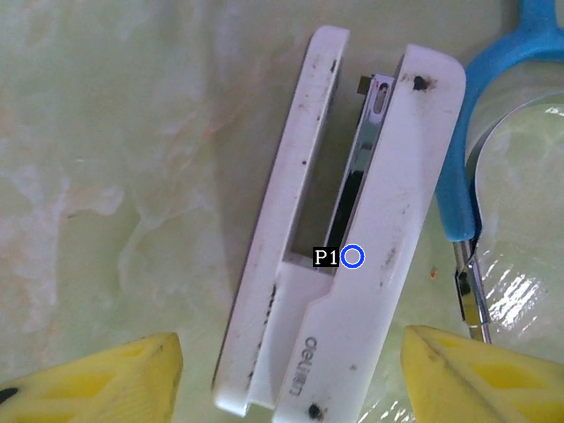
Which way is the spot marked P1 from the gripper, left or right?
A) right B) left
A

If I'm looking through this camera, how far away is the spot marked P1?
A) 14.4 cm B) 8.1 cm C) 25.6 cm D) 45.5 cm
B

